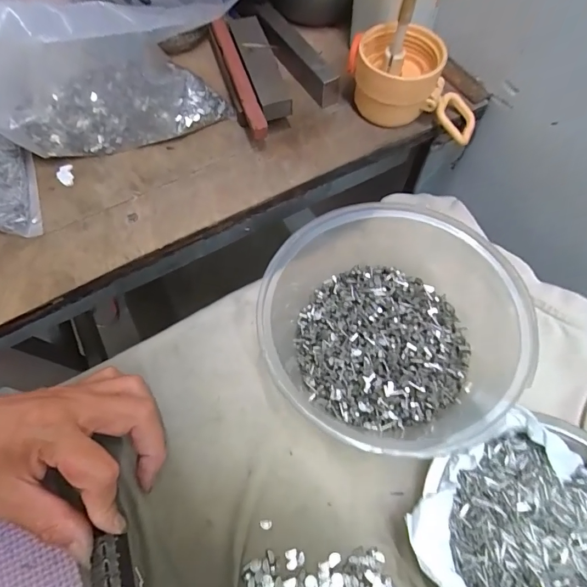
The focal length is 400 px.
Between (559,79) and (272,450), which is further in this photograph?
(559,79)

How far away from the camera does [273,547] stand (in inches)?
8.84

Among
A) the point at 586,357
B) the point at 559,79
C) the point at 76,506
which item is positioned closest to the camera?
the point at 76,506

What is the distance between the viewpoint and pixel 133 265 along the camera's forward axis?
285mm

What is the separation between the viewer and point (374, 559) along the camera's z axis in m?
0.220

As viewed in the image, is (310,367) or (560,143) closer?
(310,367)

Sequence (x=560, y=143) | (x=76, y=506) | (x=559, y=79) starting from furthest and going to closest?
(x=560, y=143)
(x=559, y=79)
(x=76, y=506)

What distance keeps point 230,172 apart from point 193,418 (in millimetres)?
186

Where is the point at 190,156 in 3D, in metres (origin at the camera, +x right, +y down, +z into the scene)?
(-0.082, -0.109, 0.319)

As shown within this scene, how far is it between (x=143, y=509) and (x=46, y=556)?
0.192 feet

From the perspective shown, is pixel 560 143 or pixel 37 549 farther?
pixel 560 143

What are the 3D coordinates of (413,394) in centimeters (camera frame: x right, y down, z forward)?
(7.1, 6.0, 23.5)

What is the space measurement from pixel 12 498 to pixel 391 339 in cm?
22.0

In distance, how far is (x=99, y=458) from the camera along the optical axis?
20.8cm

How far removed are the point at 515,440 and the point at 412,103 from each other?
0.243 m

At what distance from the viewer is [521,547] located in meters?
0.221

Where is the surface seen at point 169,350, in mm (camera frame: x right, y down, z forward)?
(-87, 40, 279)

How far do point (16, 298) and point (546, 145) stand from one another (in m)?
0.461

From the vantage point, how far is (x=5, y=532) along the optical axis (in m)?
0.233

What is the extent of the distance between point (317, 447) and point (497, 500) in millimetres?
107

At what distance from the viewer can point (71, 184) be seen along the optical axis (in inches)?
12.19

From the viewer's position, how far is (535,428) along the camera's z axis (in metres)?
0.232

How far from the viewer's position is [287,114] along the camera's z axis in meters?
0.317
